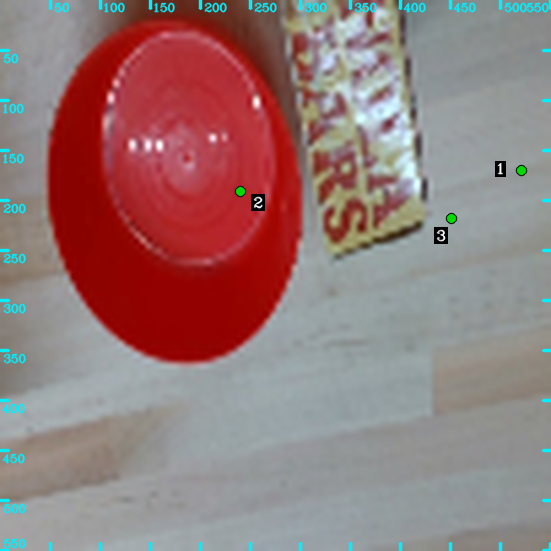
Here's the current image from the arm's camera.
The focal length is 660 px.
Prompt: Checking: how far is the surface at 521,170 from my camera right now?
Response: roughly 32.5 centimetres

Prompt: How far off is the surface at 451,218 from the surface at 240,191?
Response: roughly 10.7 centimetres

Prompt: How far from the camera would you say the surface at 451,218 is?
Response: roughly 33.5 centimetres

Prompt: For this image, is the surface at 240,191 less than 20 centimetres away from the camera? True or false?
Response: false

